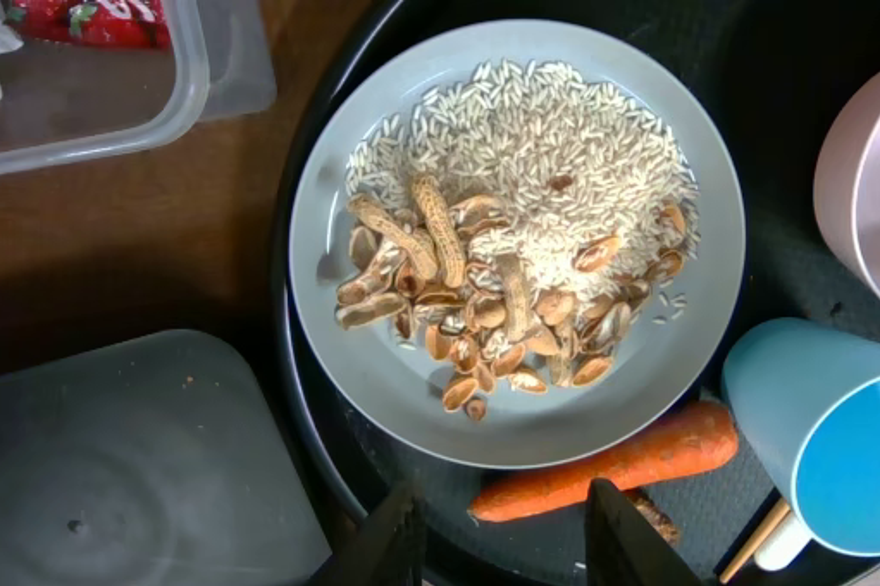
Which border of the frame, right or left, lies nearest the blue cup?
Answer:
Right
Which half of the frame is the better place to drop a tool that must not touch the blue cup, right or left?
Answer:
Left
